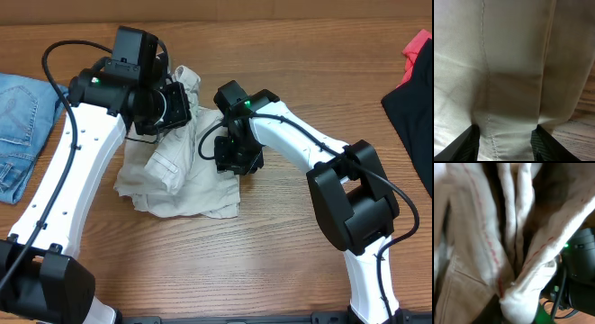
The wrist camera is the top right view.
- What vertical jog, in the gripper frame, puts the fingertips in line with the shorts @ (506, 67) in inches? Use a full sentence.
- In end-effector coordinates, the vertical delta from the gripper's pointing axis to the shorts @ (506, 67) is 2 inches up.
